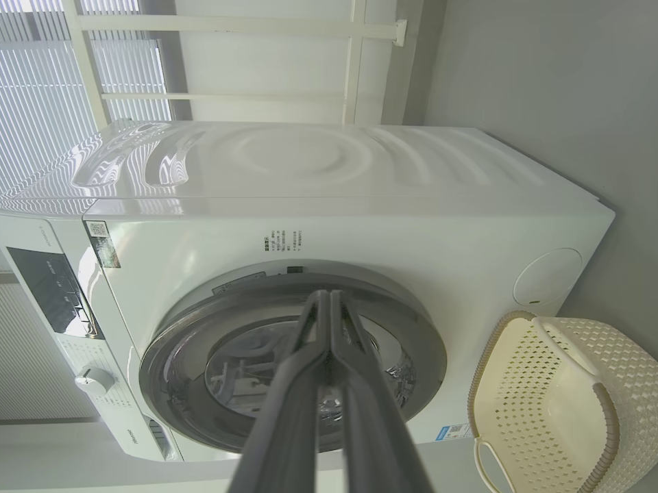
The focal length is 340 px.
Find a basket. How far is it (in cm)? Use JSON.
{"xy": [578, 409], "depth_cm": 53.8}
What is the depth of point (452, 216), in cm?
41.9
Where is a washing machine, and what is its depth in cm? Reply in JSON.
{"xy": [175, 233], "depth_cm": 40.7}
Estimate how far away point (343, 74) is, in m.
1.165
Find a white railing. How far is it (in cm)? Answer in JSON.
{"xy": [356, 29], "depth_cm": 106.2}
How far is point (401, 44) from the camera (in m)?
1.076
